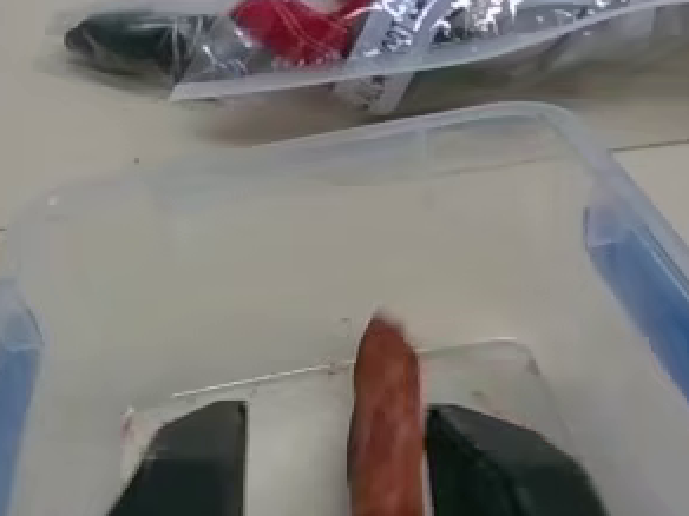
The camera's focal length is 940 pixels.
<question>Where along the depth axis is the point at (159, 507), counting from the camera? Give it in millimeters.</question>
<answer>About 70 millimetres</answer>
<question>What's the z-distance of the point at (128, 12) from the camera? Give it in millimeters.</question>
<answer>About 508 millimetres</answer>
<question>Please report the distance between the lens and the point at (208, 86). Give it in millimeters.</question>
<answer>About 383 millimetres</answer>
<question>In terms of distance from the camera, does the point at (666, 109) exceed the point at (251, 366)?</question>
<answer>Yep</answer>
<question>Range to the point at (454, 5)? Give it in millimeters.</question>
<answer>About 344 millimetres</answer>
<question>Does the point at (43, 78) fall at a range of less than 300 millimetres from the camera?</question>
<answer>Nope</answer>
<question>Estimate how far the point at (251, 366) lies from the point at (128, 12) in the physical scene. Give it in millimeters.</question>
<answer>About 315 millimetres</answer>
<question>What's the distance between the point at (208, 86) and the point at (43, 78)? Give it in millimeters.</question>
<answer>About 157 millimetres</answer>
